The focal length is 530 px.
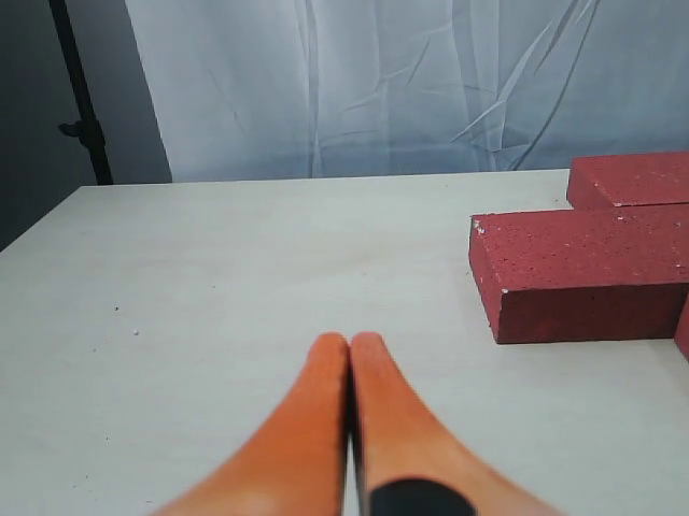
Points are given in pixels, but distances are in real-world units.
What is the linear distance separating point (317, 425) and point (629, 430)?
0.318 m

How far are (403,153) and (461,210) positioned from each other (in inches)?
5.84

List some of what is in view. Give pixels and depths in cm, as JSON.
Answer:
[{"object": "dark stand pole", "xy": [81, 97], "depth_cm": 70.6}]

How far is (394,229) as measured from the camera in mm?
567

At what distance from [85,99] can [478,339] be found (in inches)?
23.55

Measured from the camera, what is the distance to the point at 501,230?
17.76 inches

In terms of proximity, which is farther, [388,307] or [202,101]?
[202,101]

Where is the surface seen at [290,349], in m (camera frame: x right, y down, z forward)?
(-0.041, 0.090, 0.410)

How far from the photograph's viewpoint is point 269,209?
63.1cm

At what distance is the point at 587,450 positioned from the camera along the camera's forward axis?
316mm

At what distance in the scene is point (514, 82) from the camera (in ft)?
2.138

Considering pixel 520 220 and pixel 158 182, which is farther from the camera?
pixel 158 182

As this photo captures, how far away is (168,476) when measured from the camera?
12.58 inches

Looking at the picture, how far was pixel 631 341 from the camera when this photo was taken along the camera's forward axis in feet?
1.295

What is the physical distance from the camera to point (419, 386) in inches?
14.54

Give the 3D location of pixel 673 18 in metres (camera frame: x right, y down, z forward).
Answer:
(0.372, -0.243, 0.603)

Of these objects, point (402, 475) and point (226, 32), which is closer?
point (402, 475)

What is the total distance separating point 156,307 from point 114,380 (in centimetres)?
8.7
